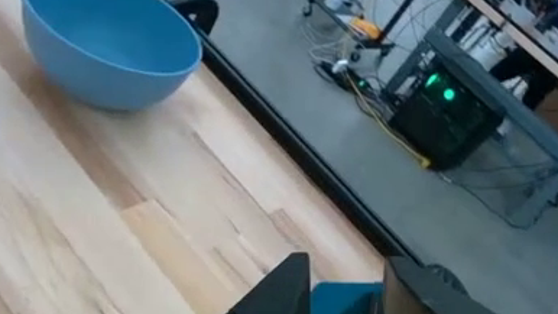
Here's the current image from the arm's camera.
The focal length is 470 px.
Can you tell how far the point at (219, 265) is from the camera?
The depth is 38 centimetres.
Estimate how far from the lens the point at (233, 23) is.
I'd estimate 300 centimetres.
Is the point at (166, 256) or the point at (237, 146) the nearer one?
It looks like the point at (166, 256) is nearer.
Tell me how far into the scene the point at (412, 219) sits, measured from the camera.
240 centimetres from the camera.
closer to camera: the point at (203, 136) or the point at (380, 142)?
The point at (203, 136), it seems.
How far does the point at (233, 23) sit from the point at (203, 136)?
Estimated: 264 centimetres.
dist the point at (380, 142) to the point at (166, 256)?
It's about 262 centimetres.
